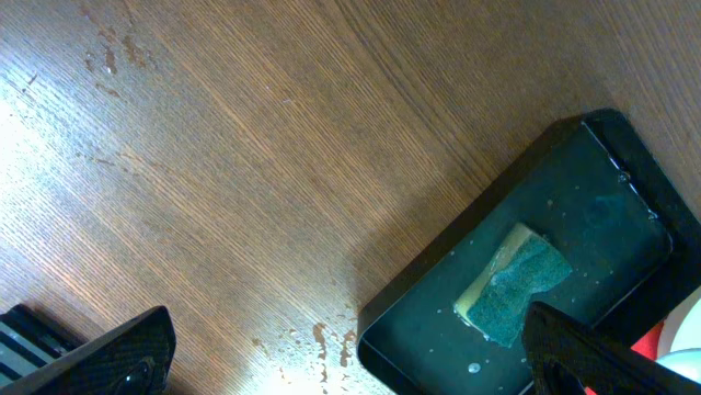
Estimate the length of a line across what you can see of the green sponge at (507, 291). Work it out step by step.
True span ≈ 9.1 cm
Edge pixels: (477, 329), (548, 242)
Apparent span = √((548 − 477)² + (329 − 242)²) = 112 px
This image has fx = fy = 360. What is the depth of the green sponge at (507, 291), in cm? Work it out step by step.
Depth = focal length × true span ÷ apparent span = 360 × 9.1 ÷ 112 = 29.2 cm
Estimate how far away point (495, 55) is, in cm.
27.8
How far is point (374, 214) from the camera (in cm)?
29.1
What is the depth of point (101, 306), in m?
0.28
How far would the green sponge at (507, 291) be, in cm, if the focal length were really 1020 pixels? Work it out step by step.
Depth = focal length × true span ÷ apparent span = 1020 × 9.1 ÷ 112 = 82.9 cm
